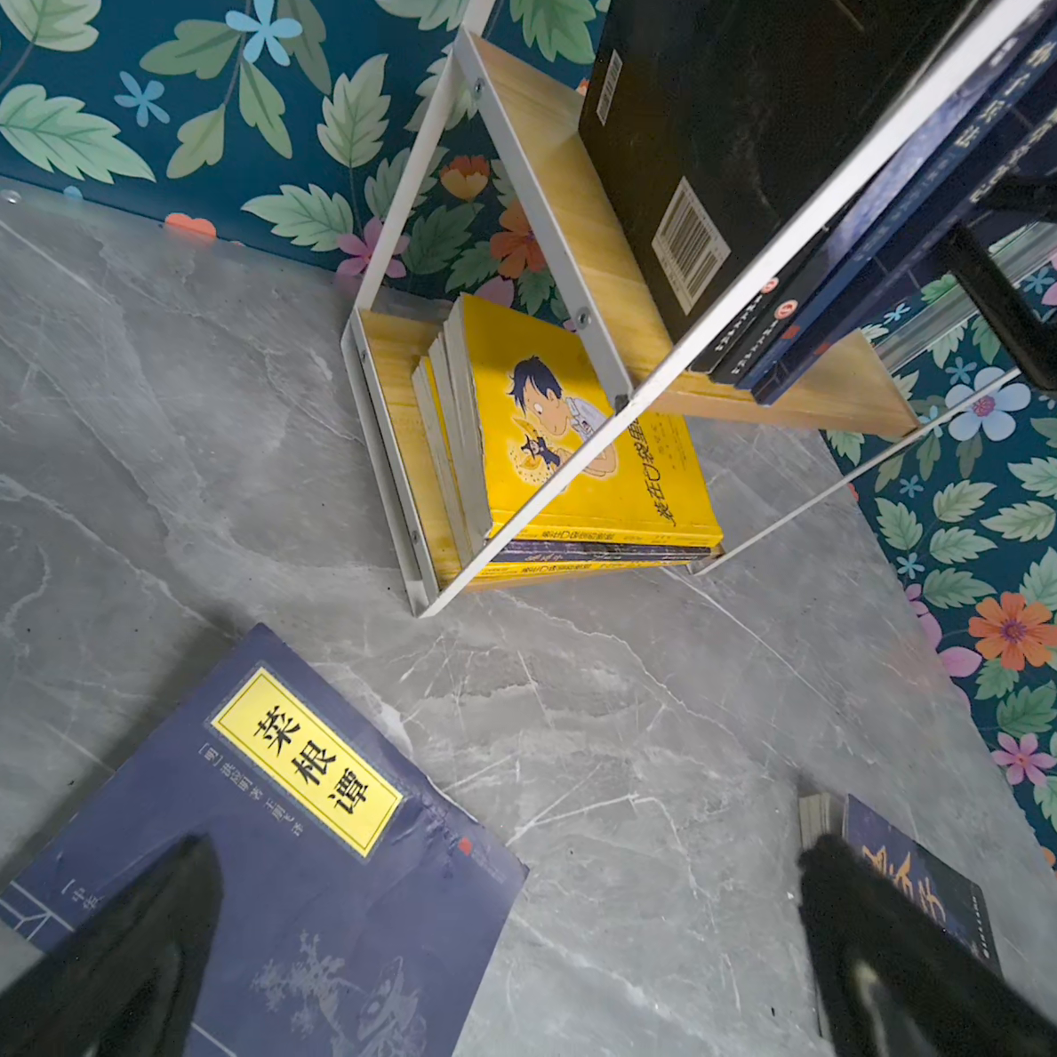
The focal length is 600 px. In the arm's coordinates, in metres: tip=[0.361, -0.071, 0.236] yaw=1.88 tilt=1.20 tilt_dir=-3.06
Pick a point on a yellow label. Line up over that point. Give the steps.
Yellow label: at (268, 725)
Where the gripper would land: (236, 976)
Offset right in the image ≈ -0.013 m (measured parallel to the ground, though from here the point appears right of the landing spot)
Offset up in the image ≈ 0.088 m
Image right, in the arm's axes = (cos(yaw), sin(yaw)) = (cos(1.88), sin(1.88)) = (-0.304, 0.953)
Image up, in the arm's axes = (-sin(yaw), cos(yaw)) = (-0.953, -0.304)
Move = offset right × image right + offset up × image up = -0.013 × (-0.304, 0.953) + 0.088 × (-0.953, -0.304) = (-0.080, -0.039) m
Target = tip + move = (0.361, -0.071) + (-0.080, -0.039) = (0.281, -0.110) m
Length of the move = √((-0.080)² + (-0.039)²) = 0.089 m
Lined up before the move (within 0.02 m)? 0.089 ≥ 0.02, so no
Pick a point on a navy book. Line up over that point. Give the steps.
Navy book: at (368, 881)
Where the gripper would land: (236, 976)
Offset right in the image ≈ 0.048 m
Offset up in the image ≈ 0.035 m
Image right, in the arm's axes = (cos(yaw), sin(yaw)) = (cos(1.88), sin(1.88)) = (-0.304, 0.953)
Image up, in the arm's axes = (-sin(yaw), cos(yaw)) = (-0.953, -0.304)
Move = offset right × image right + offset up × image up = 0.048 × (-0.304, 0.953) + 0.035 × (-0.953, -0.304) = (-0.048, 0.035) m
Target = tip + move = (0.361, -0.071) + (-0.048, 0.035) = (0.313, -0.036) m
Length of the move = √((-0.048)² + 0.035²) = 0.059 m
Lined up before the move (within 0.02 m)? 0.059 ≥ 0.02, so no
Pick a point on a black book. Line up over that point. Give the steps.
Black book: at (741, 84)
Where the gripper would land: (236, 976)
Offset right in the image ≈ 0.051 m
Offset up in the image ≈ 0.218 m
Image right, in the arm's axes = (cos(yaw), sin(yaw)) = (cos(1.88), sin(1.88)) = (-0.304, 0.953)
Image up, in the arm's axes = (-sin(yaw), cos(yaw)) = (-0.953, -0.304)
Move = offset right × image right + offset up × image up = 0.051 × (-0.304, 0.953) + 0.218 × (-0.953, -0.304) = (-0.223, -0.018) m
Target = tip + move = (0.361, -0.071) + (-0.223, -0.018) = (0.138, -0.089) m
Length of the move = √((-0.223)² + (-0.018)²) = 0.224 m
Lined up before the move (within 0.02 m)? 0.224 ≥ 0.02, so no
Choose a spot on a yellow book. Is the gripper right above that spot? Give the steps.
Yellow book: at (641, 495)
Where the gripper would land: (236, 976)
Offset right in the image ≈ 0.181 m
Offset up in the image ≈ 0.256 m
Image right, in the arm's axes = (cos(yaw), sin(yaw)) = (cos(1.88), sin(1.88)) = (-0.304, 0.953)
Image up, in the arm's axes = (-sin(yaw), cos(yaw)) = (-0.953, -0.304)
Move = offset right × image right + offset up × image up = 0.181 × (-0.304, 0.953) + 0.256 × (-0.953, -0.304) = (-0.299, 0.095) m
Target = tip + move = (0.361, -0.071) + (-0.299, 0.095) = (0.062, 0.024) m
Length of the move = √((-0.299)² + 0.095²) = 0.314 m
Lined up (within 0.02 m)? 0.314 ≥ 0.02, so no
